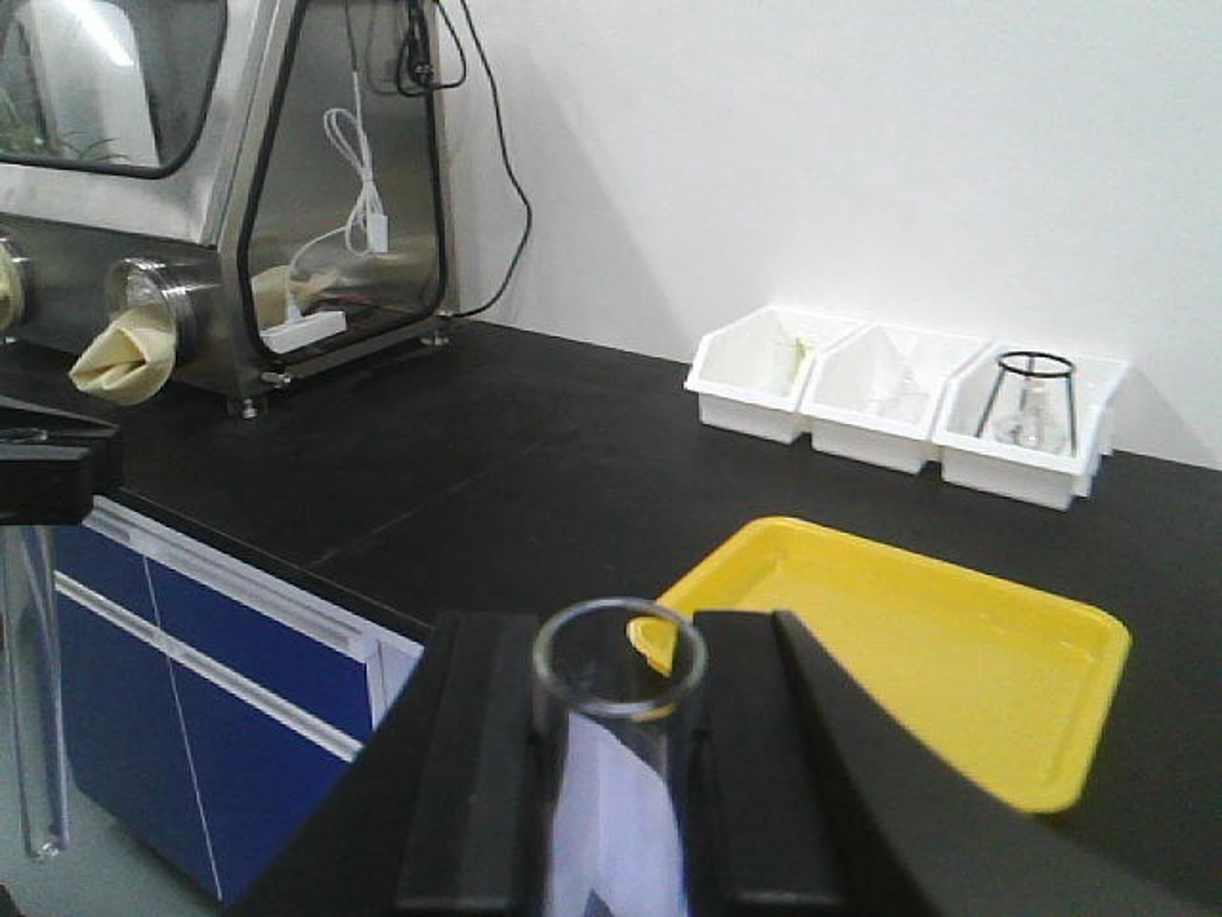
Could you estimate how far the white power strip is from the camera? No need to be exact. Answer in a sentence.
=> I'd estimate 136 centimeters.
